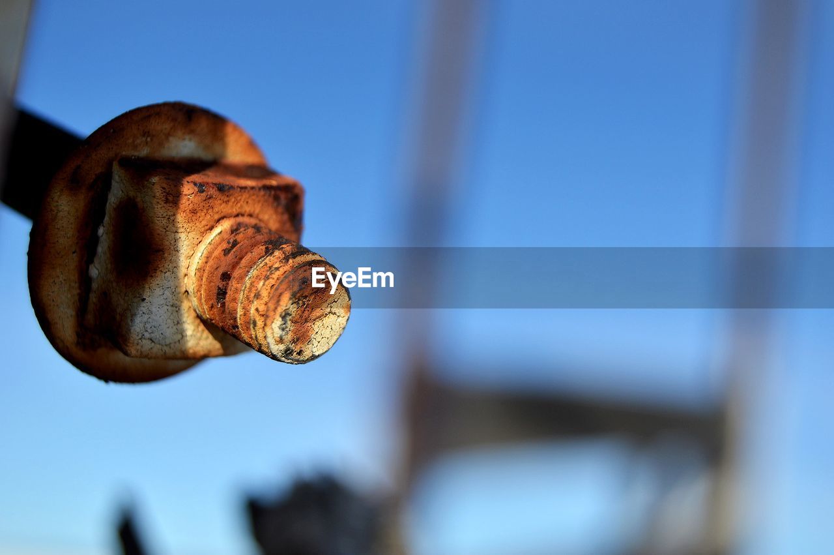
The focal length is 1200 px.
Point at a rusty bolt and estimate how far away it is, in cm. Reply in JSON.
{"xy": [177, 250], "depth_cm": 18.4}
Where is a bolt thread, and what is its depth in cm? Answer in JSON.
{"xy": [267, 291], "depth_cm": 16.9}
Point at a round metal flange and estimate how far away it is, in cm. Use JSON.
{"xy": [86, 215], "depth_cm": 18.2}
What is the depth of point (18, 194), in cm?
18.2
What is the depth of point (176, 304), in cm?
18.5
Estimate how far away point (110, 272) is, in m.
0.185
